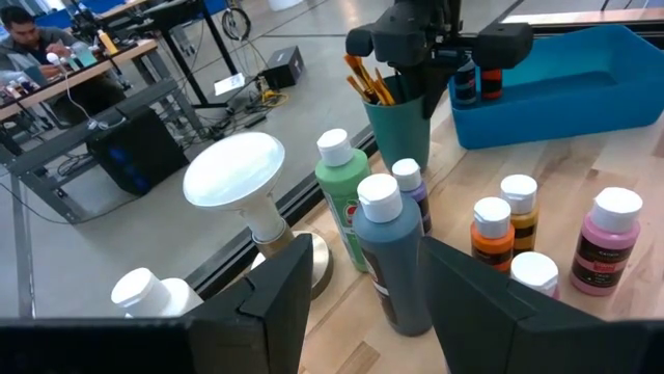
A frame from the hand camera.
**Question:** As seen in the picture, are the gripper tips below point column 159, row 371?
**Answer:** No.

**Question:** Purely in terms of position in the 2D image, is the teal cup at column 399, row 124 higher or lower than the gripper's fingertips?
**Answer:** The teal cup at column 399, row 124 is higher in the 2D image.

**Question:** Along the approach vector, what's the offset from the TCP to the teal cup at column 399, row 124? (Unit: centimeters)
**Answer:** The teal cup at column 399, row 124 is 30.2cm ahead.

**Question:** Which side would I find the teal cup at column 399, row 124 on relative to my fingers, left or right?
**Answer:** My answer: right.

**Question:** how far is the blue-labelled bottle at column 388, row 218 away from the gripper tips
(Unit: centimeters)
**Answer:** My estimate: 11.9cm.

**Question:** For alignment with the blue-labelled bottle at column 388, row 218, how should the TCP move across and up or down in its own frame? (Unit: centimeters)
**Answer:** Move the gripper 2.5cm right and 3.9cm down.

